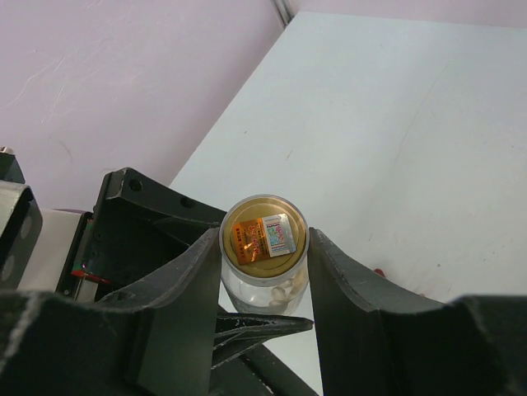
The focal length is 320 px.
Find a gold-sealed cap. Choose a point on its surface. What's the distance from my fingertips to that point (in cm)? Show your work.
Where the fingertips would meet: at (264, 236), depth ≈ 14.9 cm
Gold-sealed cap: at (258, 206), depth ≈ 14.7 cm
Ahead = object depth − fingertip depth = 14.7 − 14.9 = -0.2 cm
Right of the fingertips ≈ -0.2 cm
Down from the fingertips ≈ -1.4 cm
Total distance = √(ahead² + right² + down²) = √((-0.2)² + (-0.2)² + (-1.4)²) = 1.4 cm
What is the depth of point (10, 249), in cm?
12.4
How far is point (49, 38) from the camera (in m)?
0.541
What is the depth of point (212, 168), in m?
0.742
